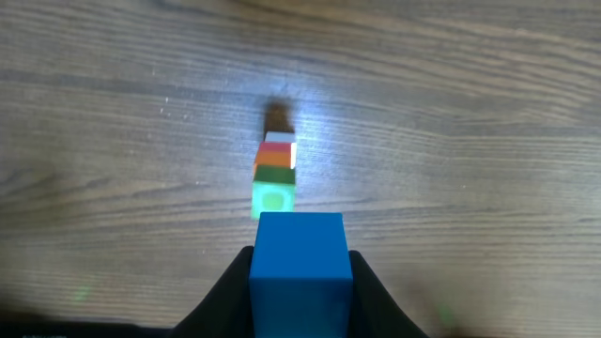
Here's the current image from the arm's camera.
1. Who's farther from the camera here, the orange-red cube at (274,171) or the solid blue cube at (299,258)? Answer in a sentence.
Checking the orange-red cube at (274,171) against the solid blue cube at (299,258), the farther from the camera turns out to be the orange-red cube.
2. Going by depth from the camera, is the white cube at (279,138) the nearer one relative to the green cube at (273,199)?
no
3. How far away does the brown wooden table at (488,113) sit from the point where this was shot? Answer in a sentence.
The distance from the camera to the brown wooden table at (488,113) is 275 mm.
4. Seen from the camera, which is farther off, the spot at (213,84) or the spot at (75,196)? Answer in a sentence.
Checking the spot at (213,84) against the spot at (75,196), the farther from the camera turns out to be the spot at (75,196).
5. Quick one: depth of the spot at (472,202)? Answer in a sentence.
Along the camera's viewing axis, the spot at (472,202) is 312 mm out.
